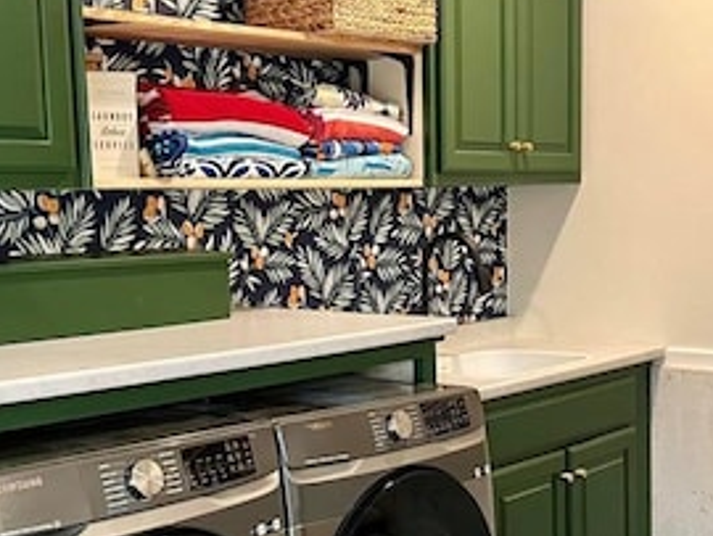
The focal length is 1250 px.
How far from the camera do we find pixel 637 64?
3.89 metres

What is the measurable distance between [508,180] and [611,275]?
51cm

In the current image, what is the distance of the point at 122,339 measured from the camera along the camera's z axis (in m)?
2.60

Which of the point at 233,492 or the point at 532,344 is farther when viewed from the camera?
the point at 532,344

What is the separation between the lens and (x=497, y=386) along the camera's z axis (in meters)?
3.17

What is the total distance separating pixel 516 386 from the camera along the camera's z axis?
3.23 metres

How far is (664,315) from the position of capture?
3859 millimetres

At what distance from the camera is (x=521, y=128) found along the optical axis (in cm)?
379

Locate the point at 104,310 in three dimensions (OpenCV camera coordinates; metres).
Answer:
(-0.55, 0.09, 2.71)

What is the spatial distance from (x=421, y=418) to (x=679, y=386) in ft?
4.92

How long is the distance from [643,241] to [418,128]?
2.84 feet

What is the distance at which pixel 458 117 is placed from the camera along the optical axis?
3.57 meters

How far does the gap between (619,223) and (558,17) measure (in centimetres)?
67

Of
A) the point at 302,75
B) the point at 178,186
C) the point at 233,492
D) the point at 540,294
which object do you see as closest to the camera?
the point at 233,492

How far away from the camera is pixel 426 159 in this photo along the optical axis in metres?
3.55

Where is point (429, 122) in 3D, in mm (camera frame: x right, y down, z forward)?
(205, -407, 3542)

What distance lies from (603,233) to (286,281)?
110 centimetres

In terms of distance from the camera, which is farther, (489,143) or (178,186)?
(489,143)

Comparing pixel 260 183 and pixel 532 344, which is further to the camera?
pixel 532 344

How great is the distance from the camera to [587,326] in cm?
406

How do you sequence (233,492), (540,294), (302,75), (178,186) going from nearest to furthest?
1. (233,492)
2. (178,186)
3. (302,75)
4. (540,294)

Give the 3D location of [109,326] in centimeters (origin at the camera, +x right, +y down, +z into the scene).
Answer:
(-54, 13, 272)

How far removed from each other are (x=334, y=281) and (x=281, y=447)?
1446mm
